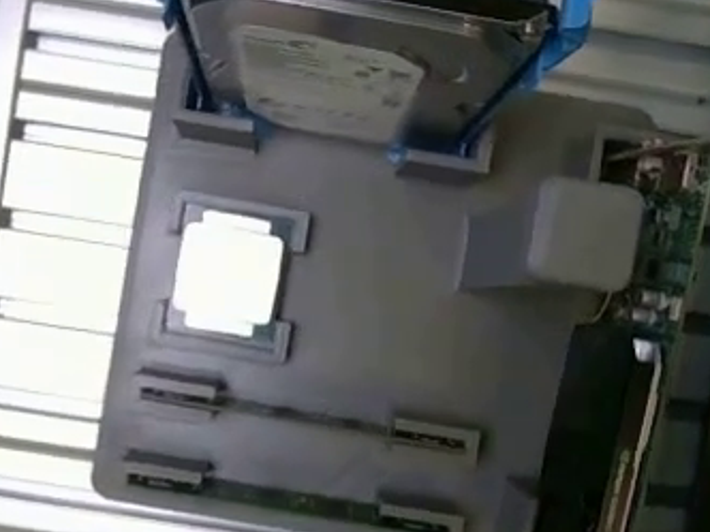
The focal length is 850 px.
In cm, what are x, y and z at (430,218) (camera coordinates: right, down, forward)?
(3.2, -2.0, 37.2)

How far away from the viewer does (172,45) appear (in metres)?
0.37

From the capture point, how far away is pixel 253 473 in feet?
1.18

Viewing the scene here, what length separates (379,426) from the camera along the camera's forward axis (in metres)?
0.36

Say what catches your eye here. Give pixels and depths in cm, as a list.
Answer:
- upright expansion card [631, 357]: 30.2 cm
- grey holder tray [507, 421]: 36.9 cm
- square processor chip [229, 272]: 35.1 cm
- ram [289, 496]: 36.0 cm

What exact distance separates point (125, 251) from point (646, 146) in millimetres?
218

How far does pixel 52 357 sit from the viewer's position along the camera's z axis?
36.4 centimetres

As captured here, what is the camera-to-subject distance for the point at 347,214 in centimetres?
36.9

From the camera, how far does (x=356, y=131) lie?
346 millimetres

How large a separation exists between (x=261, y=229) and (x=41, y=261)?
10.1 cm

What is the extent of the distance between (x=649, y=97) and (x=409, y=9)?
20.1 cm

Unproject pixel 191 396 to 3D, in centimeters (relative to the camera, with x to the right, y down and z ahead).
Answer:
(-6.9, 5.5, 34.8)

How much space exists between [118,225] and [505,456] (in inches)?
7.81

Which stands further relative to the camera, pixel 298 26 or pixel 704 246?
pixel 704 246

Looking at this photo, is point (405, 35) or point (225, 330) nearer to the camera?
point (405, 35)

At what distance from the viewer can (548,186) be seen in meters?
0.24

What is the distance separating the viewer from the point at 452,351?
1.212ft

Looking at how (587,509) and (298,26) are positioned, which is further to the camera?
(587,509)
